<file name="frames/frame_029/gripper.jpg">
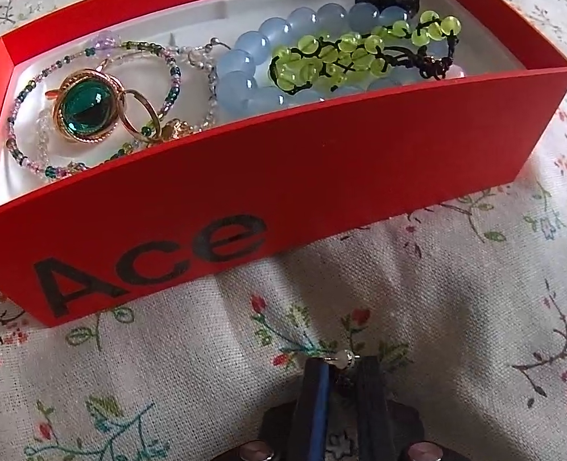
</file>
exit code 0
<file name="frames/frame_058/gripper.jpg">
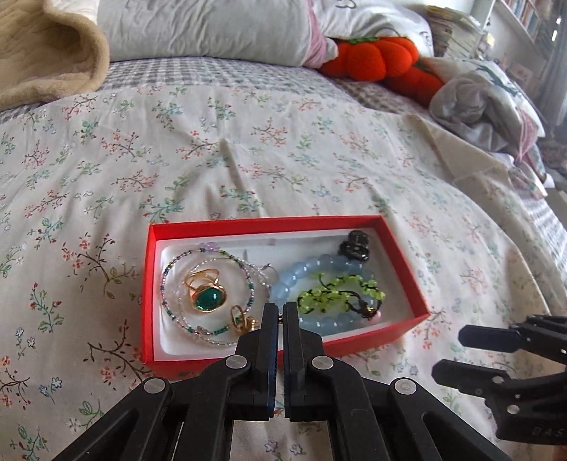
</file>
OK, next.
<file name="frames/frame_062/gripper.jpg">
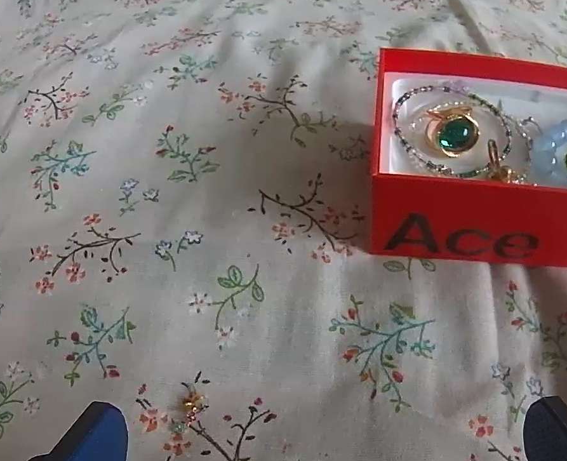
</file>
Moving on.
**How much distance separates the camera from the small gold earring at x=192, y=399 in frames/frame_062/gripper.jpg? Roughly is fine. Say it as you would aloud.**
One hundred eighty-four millimetres

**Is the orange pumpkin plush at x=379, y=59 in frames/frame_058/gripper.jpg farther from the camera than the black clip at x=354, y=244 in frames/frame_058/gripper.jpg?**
Yes

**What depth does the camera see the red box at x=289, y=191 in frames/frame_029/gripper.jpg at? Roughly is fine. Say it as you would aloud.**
One hundred seven millimetres

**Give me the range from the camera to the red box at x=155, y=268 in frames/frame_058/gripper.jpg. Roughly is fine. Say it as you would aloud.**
One hundred fifty-three millimetres

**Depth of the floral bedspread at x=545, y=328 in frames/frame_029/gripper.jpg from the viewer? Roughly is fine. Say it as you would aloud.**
One hundred eleven millimetres

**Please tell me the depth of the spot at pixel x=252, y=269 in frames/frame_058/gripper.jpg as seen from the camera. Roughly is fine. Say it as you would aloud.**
One hundred seventy-eight millimetres

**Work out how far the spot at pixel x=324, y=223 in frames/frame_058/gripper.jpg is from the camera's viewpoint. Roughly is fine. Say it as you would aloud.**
One hundred ninety-five millimetres

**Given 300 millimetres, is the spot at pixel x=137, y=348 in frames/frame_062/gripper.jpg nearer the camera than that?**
Yes

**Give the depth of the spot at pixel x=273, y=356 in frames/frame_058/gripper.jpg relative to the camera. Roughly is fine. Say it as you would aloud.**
Eighty millimetres

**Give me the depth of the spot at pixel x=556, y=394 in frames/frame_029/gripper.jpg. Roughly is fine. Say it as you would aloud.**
Ninety-seven millimetres

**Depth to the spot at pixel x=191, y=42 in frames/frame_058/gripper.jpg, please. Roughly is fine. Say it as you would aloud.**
Four hundred seventy-four millimetres

